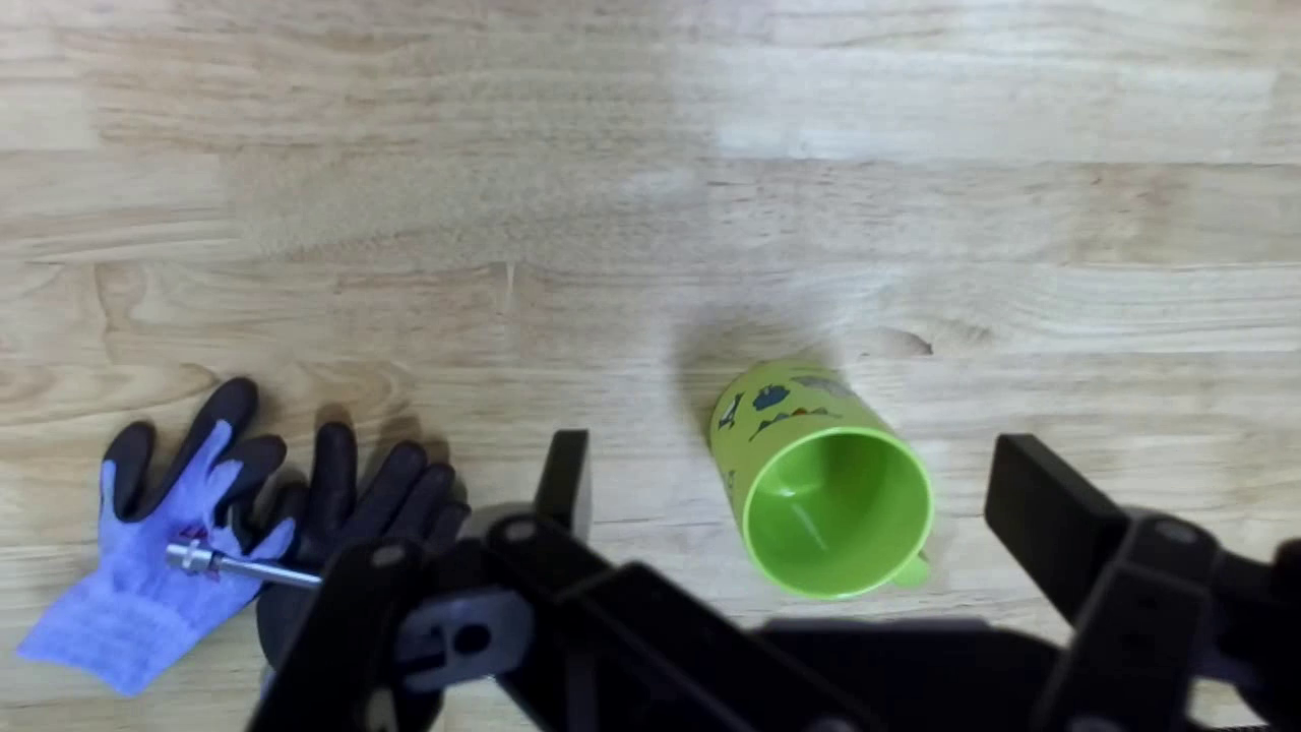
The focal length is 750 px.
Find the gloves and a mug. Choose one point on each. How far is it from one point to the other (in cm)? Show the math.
Gloves: at (152, 599), depth: about 39.0 cm
Mug: at (822, 487), depth: about 40.6 cm
Offset in the image plane: about 35.8 cm
Depth offset = 40.6 - 39.0 = 1.6 cm
Distance = sqrt(offset in the image plane^2 + depth offset^2) = sqrt(35.8^2 + 1.6^2) = 35.8 cm
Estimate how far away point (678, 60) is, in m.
0.347
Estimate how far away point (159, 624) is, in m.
0.396
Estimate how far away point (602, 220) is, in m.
0.367
